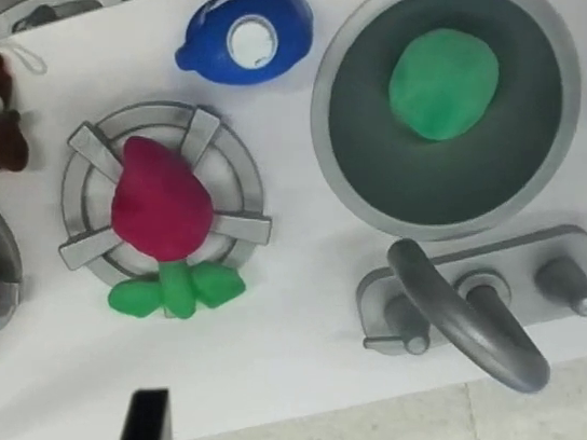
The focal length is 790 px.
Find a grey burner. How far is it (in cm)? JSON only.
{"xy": [239, 227], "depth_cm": 50.4}
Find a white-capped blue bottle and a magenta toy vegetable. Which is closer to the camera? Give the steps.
White-capped blue bottle: pixel (216, 37), depth: about 40.1 cm
Magenta toy vegetable: pixel (160, 202), depth: about 46.2 cm
Compare the depths: 40.1 < 46.2
Closer to the camera: white-capped blue bottle
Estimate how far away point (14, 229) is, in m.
0.536
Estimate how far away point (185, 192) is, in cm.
46.8
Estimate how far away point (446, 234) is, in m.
0.522
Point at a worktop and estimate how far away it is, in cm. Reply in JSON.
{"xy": [281, 363], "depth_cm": 56.8}
